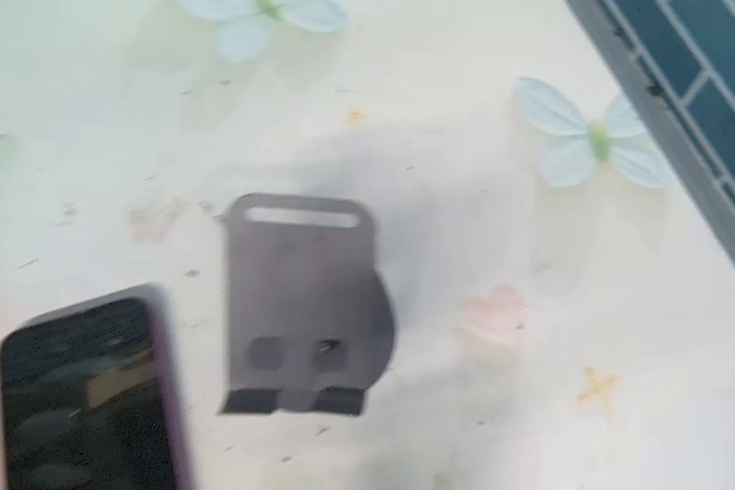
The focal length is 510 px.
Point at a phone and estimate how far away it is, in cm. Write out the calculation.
Position in the image: (92, 418)
Edges: (7, 481), (178, 464)
Size in pixels = √((178 - 7)² + (481 - 464)²) = 172 px
Actual size ≈ 7.2 cm
Distance = focal length × actual size / size in pixels = 510 × 7.2 / 172 = 21.3 cm
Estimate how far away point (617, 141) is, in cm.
34.3
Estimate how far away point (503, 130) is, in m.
0.336
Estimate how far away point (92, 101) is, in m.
0.310
